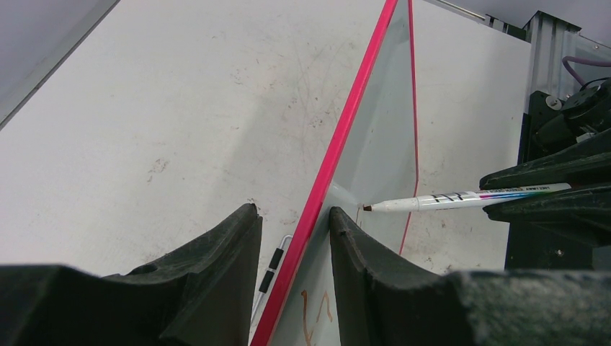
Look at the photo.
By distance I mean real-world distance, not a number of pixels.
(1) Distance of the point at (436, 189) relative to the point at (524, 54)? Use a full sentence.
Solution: The Euclidean distance from the point at (524, 54) to the point at (436, 189) measures 36.1 cm.
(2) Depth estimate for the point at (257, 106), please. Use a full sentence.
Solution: The point at (257, 106) lies at roughly 47.1 cm from the camera.
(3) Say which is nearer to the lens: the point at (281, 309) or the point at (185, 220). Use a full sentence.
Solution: Of the point at (281, 309) and the point at (185, 220), the lower depth value goes to the point at (281, 309).
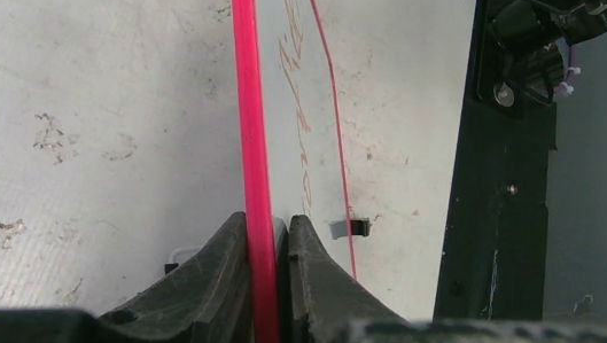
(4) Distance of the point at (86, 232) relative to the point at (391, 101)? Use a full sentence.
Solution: The Euclidean distance from the point at (391, 101) to the point at (86, 232) measures 30.0 cm.
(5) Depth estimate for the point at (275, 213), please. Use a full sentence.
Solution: The point at (275, 213) lies at roughly 12.5 cm from the camera.
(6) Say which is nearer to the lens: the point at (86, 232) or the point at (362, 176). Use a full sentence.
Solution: Of the point at (86, 232) and the point at (362, 176), the lower depth value goes to the point at (86, 232).
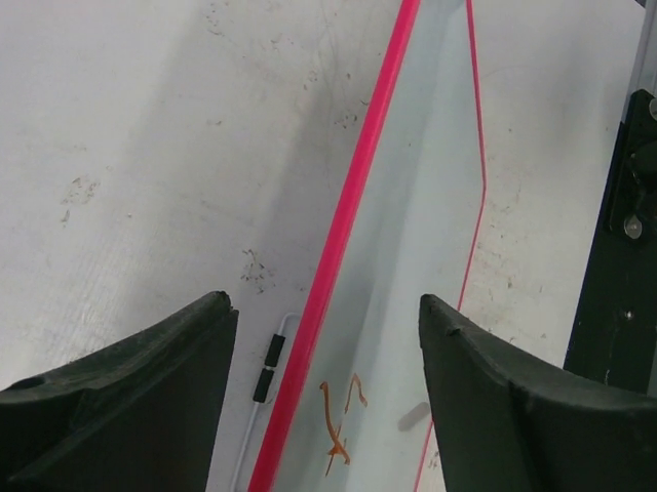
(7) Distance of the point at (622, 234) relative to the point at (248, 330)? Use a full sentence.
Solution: The Euclidean distance from the point at (248, 330) to the point at (622, 234) measures 44.7 cm.
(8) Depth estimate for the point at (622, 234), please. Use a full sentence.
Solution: The point at (622, 234) lies at roughly 51.4 cm from the camera.
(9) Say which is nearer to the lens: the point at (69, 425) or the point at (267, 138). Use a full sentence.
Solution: Of the point at (69, 425) and the point at (267, 138), the lower depth value goes to the point at (69, 425).
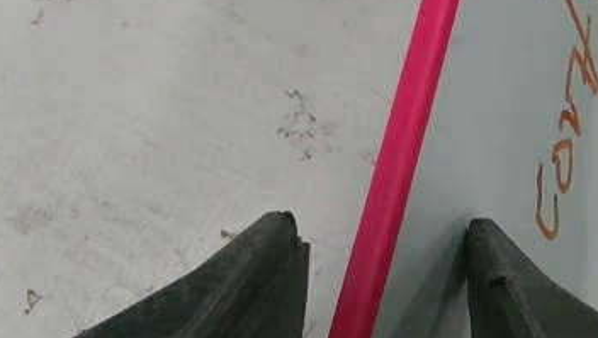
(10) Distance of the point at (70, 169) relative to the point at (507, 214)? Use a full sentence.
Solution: The Euclidean distance from the point at (507, 214) to the point at (70, 169) measures 27.0 cm.
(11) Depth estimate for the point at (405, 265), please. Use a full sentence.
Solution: The point at (405, 265) lies at roughly 12.8 cm from the camera.
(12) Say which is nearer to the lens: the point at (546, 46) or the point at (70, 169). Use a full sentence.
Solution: Of the point at (546, 46) and the point at (70, 169), the lower depth value goes to the point at (546, 46).
